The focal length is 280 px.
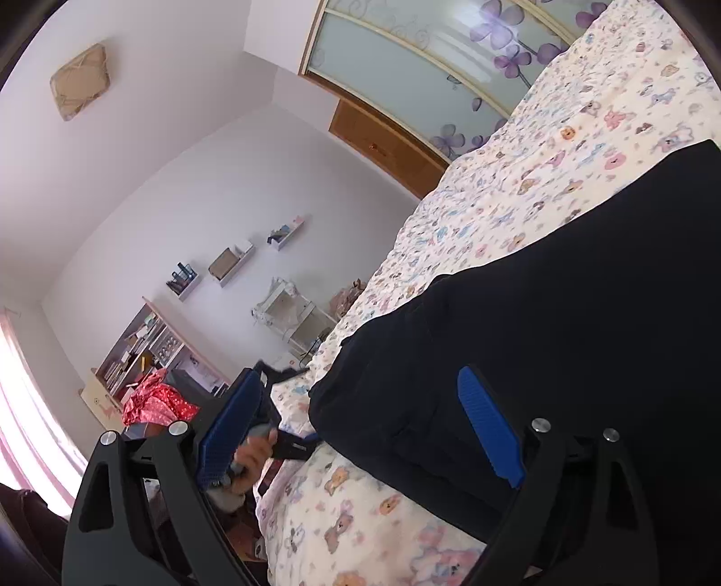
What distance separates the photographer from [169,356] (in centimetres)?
179.0

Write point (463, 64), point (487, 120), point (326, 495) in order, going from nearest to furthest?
point (326, 495) → point (463, 64) → point (487, 120)

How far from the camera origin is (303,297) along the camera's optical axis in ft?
7.46

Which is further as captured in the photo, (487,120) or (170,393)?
(487,120)

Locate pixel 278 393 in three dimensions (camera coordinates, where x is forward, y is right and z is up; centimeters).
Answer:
(66.9, -21.5, -25.7)

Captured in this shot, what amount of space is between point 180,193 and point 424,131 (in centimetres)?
246.0

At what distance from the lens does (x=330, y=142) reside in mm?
3234

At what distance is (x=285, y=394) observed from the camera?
656 millimetres

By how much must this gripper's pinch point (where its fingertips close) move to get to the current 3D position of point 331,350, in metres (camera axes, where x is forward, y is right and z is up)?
(0.603, -0.079, -0.112)

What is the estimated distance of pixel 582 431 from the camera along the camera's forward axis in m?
0.08

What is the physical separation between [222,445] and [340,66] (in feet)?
9.07

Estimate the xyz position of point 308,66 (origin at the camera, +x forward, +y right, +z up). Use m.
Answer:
(2.000, -0.512, 2.209)

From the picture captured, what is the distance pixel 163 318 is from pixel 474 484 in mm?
2400

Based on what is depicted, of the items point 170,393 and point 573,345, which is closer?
point 573,345

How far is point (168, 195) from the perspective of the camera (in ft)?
7.42

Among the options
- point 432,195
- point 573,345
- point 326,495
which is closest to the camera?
point 573,345

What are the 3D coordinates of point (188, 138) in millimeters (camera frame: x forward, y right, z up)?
(2371, -1976, 1783)

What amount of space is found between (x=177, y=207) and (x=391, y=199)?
245.6cm

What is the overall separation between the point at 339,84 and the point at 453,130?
45.26 inches

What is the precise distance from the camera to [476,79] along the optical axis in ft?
4.67

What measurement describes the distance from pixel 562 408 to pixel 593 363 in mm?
28

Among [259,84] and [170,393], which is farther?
[259,84]

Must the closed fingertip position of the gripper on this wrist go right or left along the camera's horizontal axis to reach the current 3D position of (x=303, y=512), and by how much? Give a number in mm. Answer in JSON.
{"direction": "left", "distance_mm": 64}

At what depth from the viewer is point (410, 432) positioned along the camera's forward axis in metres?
0.21

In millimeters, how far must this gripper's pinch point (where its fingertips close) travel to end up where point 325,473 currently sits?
220

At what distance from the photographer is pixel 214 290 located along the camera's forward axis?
221.0 centimetres

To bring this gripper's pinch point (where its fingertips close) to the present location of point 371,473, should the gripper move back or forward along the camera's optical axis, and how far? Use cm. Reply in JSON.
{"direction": "forward", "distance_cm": 7.7}
